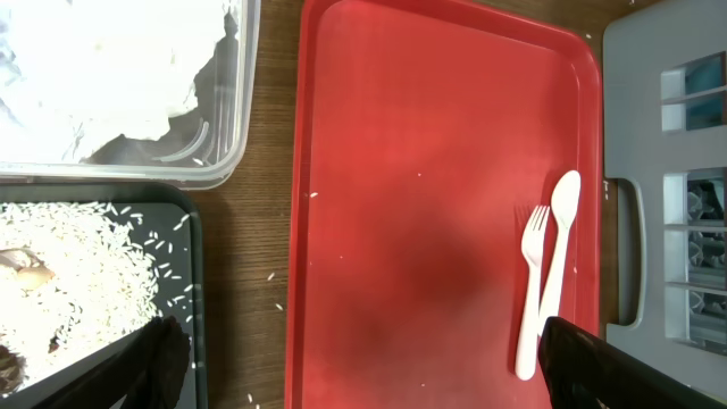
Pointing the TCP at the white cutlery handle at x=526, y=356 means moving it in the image down.
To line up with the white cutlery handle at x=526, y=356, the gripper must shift right.
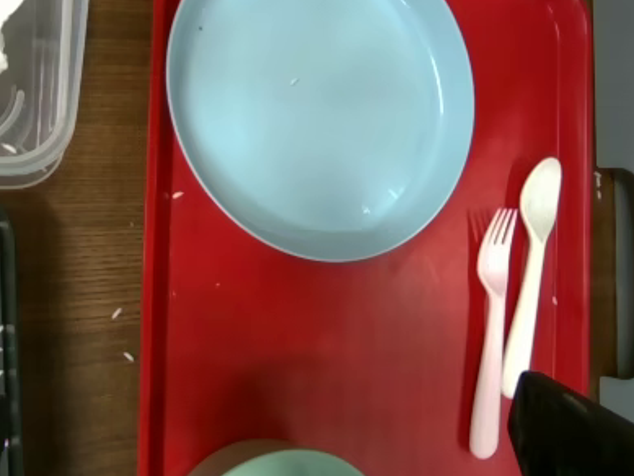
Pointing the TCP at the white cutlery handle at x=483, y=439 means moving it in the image down.
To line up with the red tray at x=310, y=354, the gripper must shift right.
